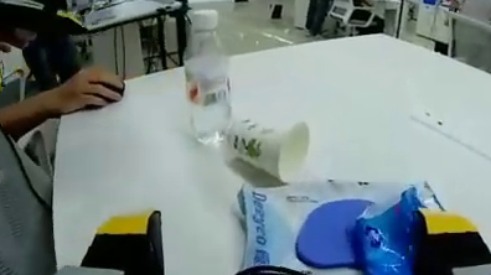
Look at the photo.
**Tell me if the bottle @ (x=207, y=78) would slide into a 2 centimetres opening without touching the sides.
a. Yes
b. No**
b. No

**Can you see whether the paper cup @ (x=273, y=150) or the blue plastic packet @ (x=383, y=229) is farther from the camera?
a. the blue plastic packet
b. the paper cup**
b. the paper cup

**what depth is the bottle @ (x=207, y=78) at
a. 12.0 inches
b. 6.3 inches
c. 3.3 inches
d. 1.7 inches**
a. 12.0 inches

